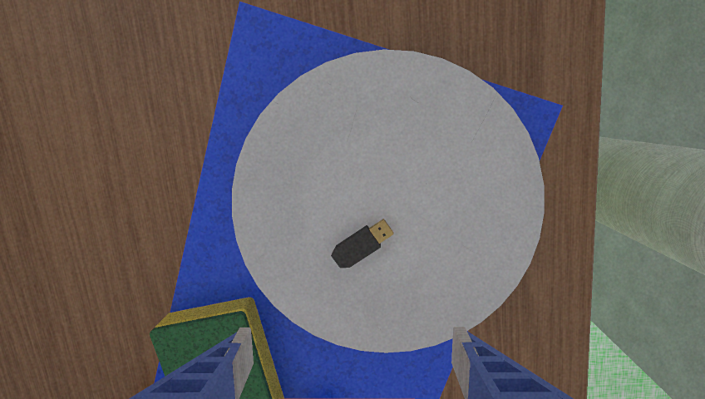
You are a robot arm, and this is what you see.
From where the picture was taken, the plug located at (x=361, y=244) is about 268 millimeters away.
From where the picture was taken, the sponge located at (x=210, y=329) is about 269 millimeters away.
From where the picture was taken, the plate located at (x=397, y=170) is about 263 millimeters away.
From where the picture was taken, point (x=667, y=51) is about 608 millimeters away.
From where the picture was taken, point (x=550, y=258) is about 276 millimeters away.
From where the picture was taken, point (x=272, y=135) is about 249 millimeters away.
